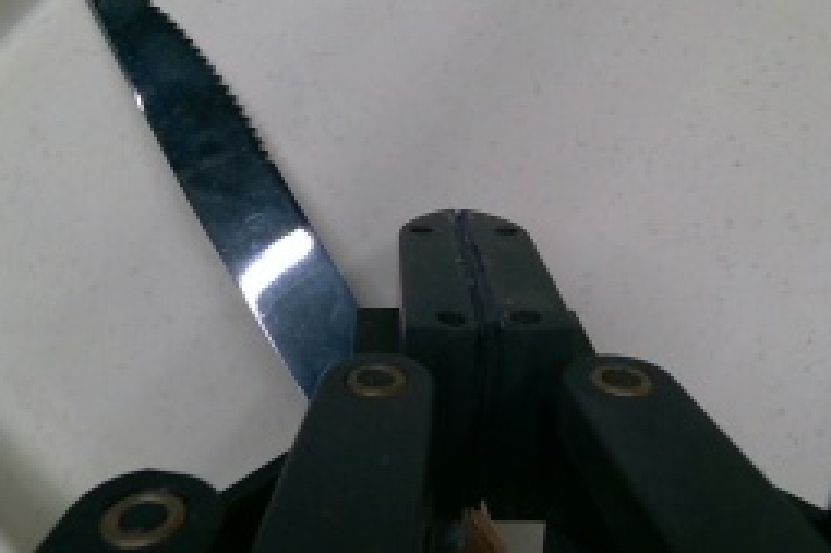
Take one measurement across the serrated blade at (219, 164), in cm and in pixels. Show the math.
Actual size: about 1.5 cm
Opposite edges: (184, 186), (260, 141)
Apparent size = sqrt((260 - 184)^2 + (186 - 141)^2) = 88 px
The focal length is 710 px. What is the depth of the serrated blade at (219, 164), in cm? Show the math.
Depth = focal length * actual size / apparent size = 710 * 1.5 / 88 = 12.1 cm
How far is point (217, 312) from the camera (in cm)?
11.5
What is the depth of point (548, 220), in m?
0.12
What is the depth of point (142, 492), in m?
0.06
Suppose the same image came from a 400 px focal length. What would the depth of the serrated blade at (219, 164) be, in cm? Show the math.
Depth = focal length * actual size / apparent size = 400 * 1.5 / 88 = 6.8 cm
